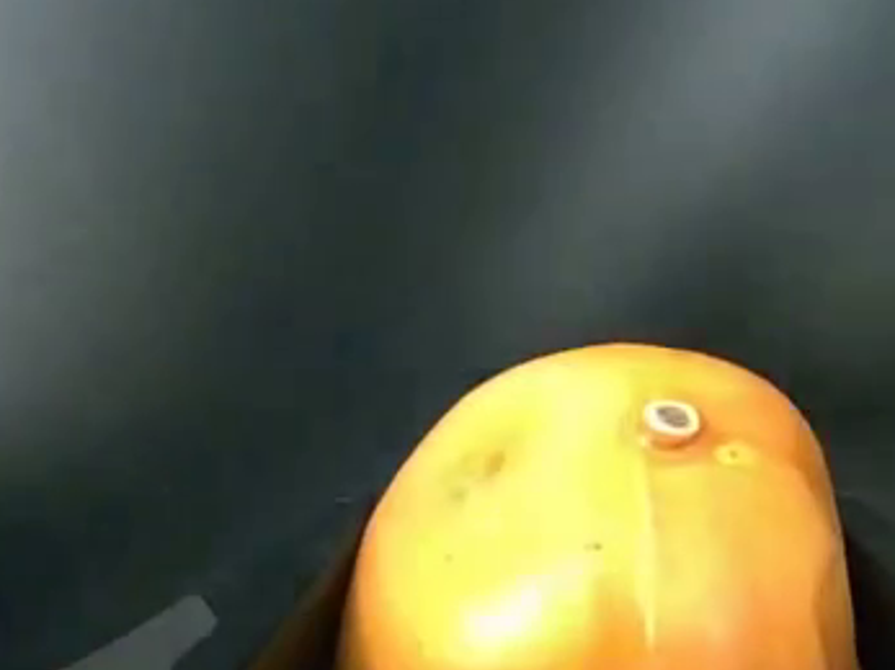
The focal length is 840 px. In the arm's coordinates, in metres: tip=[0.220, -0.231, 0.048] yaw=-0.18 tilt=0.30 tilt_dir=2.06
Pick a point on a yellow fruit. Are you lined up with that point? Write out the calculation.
Yellow fruit: pixel (591, 624)
Where the gripper would land: (583, 532)
Offset right in the picture ≈ 0.005 m
Offset up in the picture ≈ 0.006 m, after correcting for the viewing angle (in raw pixels, the point is below the landing spot)
Picture right, in the arm's axes = (cos(yaw), sin(yaw)) = (cos(-0.18), sin(-0.18)) = (0.984, -0.179)
Picture up, in the arm's axes = (-sin(yaw), cos(yaw)) = (0.179, 0.984)
Move = offset right × picture right + offset up × picture up = 0.005 × (0.984, -0.179) + 0.006 × (0.179, 0.984) = (0.006, 0.005) m
Target = tip + move = (0.220, -0.231) + (0.006, 0.005) = (0.226, -0.226) m
Distance to move = √(0.006² + 0.005²) = 0.008 m
Lined up (within 0.02 m)? 0.008 < 0.02, so yes
